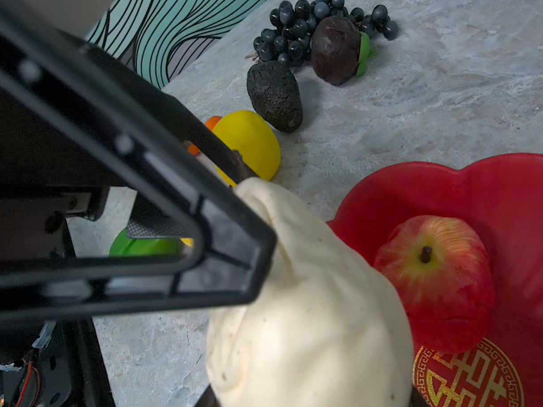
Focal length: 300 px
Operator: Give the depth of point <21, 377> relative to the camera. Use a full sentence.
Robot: The camera sees point <21, 377> at a depth of 30.9cm.
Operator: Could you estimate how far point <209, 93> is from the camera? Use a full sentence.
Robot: Point <209, 93> sits 47.3cm from the camera.
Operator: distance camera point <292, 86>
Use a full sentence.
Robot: Relative to the camera, point <292, 86> sits at a depth of 33.0cm.
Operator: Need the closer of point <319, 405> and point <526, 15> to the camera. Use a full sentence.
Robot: Of the two, point <319, 405> and point <526, 15>, the one nearest the camera is point <319, 405>.
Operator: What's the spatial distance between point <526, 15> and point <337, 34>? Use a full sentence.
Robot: Point <526, 15> and point <337, 34> are 19.7cm apart.
